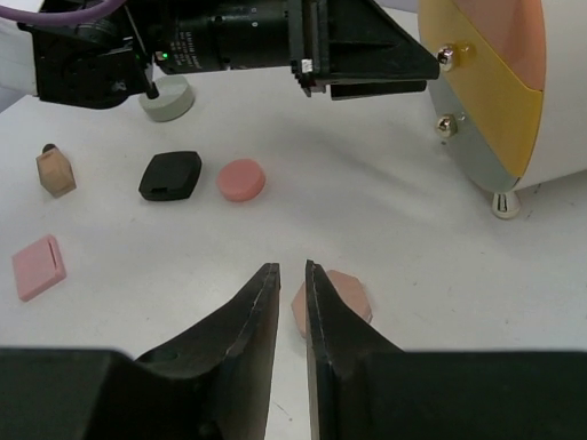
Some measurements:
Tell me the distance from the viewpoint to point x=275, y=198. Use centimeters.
roughly 51.5 cm
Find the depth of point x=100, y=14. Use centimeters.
roughly 30.2 cm
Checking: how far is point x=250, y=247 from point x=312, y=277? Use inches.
roughly 14.0 in
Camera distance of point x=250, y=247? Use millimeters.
roughly 482 mm
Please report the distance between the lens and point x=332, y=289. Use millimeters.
roughly 117 mm
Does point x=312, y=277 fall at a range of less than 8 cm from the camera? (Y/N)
N
